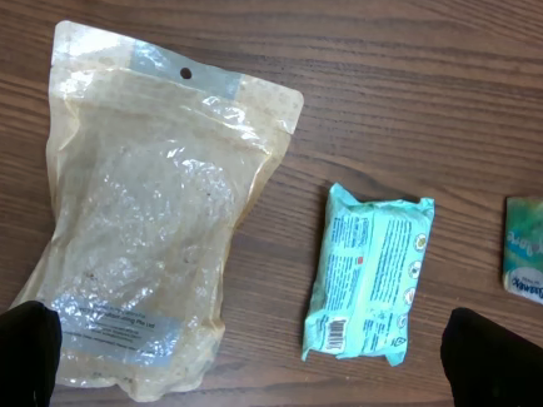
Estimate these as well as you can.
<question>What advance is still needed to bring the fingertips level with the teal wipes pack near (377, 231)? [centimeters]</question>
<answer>About 16.2 centimeters.</answer>
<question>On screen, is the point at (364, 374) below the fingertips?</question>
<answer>Yes.</answer>
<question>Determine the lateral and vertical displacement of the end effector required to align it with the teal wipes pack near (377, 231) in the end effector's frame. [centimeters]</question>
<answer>8.9 centimeters to the right, 7.8 centimeters down.</answer>
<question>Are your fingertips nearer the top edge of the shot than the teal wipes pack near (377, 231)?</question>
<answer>No.</answer>
